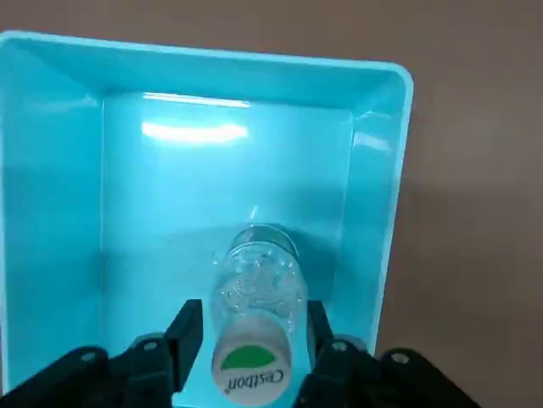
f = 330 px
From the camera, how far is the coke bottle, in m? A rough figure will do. I can't spot any coke bottle.
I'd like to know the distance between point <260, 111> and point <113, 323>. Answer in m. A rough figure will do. 0.24 m
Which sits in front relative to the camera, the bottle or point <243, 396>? Point <243, 396>
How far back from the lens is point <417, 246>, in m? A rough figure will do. 0.30 m
